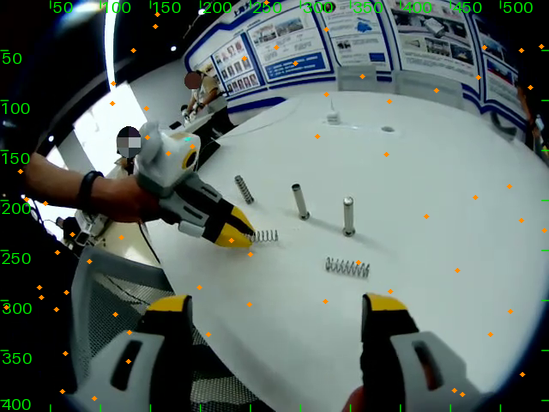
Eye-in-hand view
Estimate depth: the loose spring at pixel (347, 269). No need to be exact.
8 inches
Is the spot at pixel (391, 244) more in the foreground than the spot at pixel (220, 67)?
Yes
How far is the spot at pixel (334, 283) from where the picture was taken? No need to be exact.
7 inches
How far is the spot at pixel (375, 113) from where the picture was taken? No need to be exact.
20 inches
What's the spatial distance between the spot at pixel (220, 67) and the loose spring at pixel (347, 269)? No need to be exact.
153 inches
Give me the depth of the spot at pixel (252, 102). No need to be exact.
114 inches
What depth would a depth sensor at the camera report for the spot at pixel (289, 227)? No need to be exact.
11 inches
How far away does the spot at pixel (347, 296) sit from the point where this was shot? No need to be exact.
7 inches
